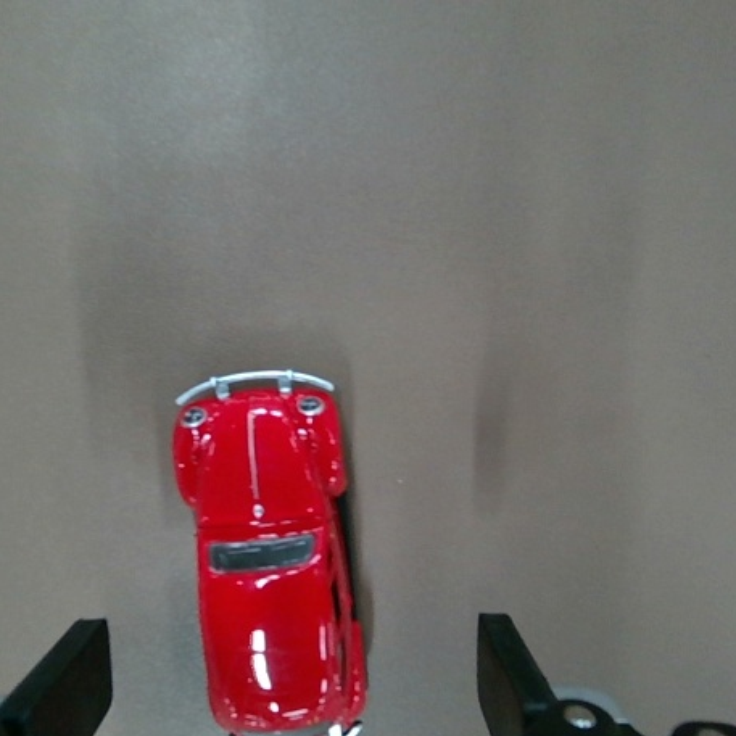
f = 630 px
distance, fingertips to the glossy red beetle toy at (258, 446):
5.0 cm.
